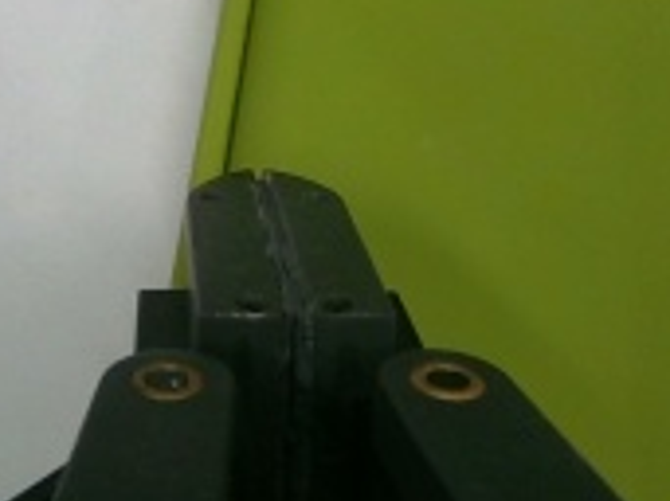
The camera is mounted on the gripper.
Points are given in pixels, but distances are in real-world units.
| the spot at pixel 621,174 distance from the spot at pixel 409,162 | 2.9 cm. |
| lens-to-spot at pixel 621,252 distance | 12.4 cm. |
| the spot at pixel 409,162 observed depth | 12.5 cm. |
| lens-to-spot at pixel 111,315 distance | 11.7 cm. |
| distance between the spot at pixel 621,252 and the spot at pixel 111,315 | 7.0 cm. |
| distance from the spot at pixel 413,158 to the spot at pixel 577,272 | 2.7 cm. |
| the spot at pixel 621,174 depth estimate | 12.7 cm. |
